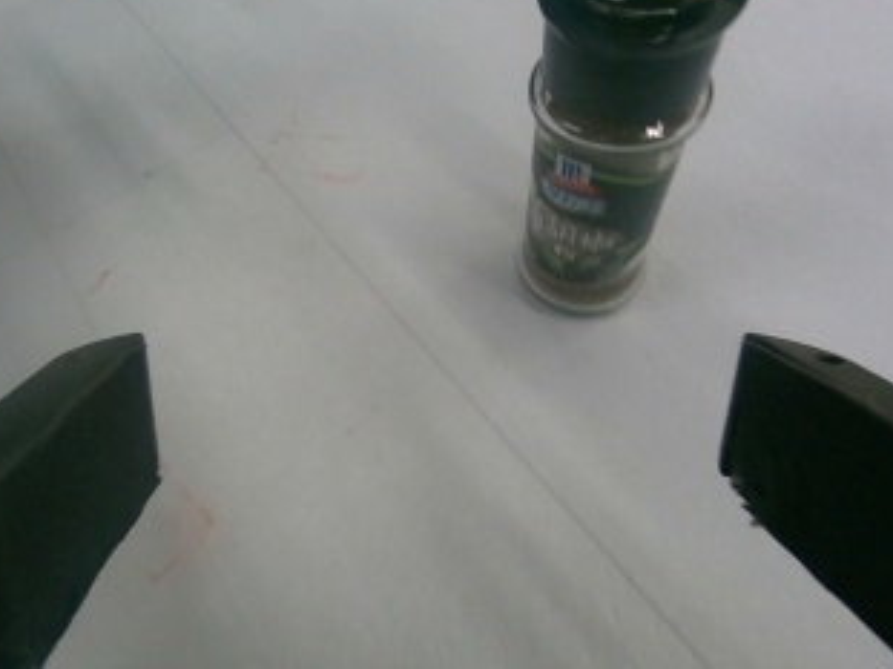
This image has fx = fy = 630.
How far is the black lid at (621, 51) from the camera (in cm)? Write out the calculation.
True span ≈ 3.5 cm
Endpoints: (544, 51), (716, 51)
Apparent span = 716 - 544 = 172 px
Depth = focal length × true span / apparent span = 630 × 3.5 / 172 = 12.8 cm
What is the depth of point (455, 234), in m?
0.232
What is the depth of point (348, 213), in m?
0.245
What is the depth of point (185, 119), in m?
0.288
